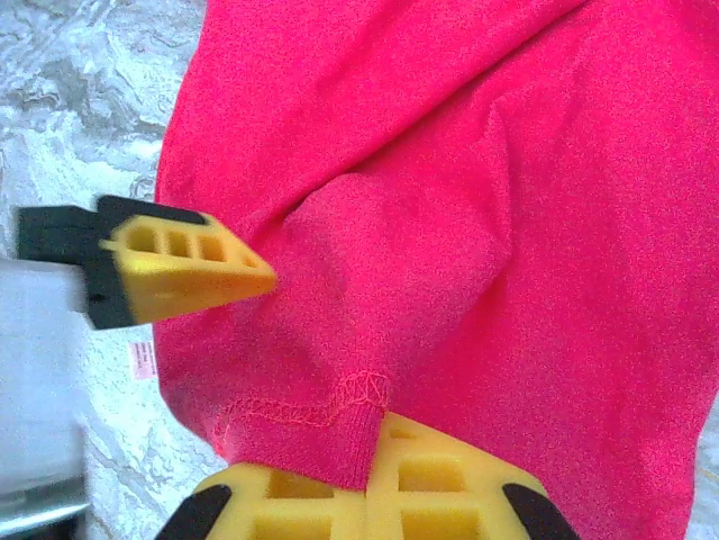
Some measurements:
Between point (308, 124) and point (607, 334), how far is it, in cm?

roughly 22.9 centimeters

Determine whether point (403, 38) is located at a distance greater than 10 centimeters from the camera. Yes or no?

yes

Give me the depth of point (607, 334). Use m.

Close to 0.229 meters.

